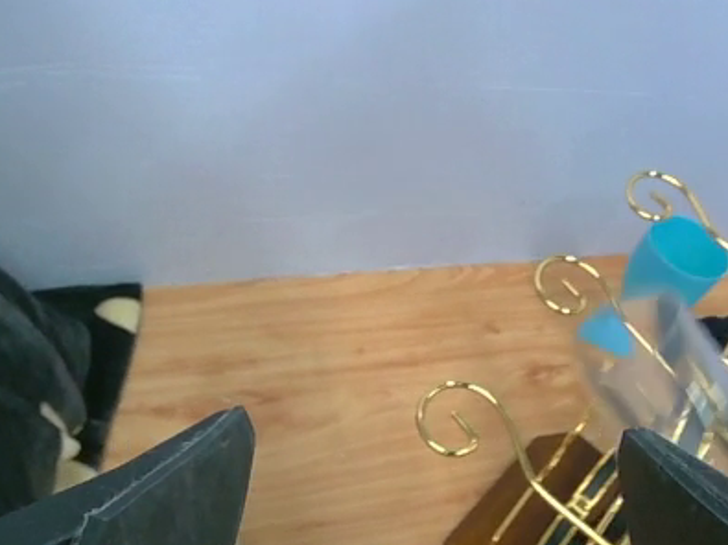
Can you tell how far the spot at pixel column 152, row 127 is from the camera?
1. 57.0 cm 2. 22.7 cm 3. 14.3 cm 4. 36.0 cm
1.
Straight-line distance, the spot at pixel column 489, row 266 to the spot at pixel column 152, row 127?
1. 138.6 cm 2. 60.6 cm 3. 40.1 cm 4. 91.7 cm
3.
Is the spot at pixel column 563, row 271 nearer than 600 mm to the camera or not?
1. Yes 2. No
2.
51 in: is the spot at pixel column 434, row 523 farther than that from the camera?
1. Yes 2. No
2.
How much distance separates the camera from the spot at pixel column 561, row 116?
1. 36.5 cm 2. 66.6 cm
2.
